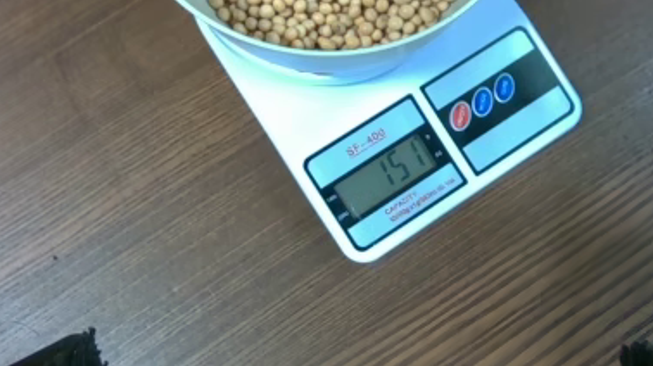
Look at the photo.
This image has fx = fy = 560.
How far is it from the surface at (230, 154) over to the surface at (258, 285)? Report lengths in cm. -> Roughly 7.2 centimeters in a straight line.
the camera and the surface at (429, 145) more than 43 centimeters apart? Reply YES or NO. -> NO.
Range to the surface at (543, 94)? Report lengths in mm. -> The camera is 291 millimeters from the surface at (543, 94).
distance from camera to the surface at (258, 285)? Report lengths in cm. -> It's 30.1 centimeters away.
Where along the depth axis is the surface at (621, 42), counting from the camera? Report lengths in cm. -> About 31.3 centimeters.
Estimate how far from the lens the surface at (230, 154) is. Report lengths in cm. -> Depth: 31.2 centimeters.
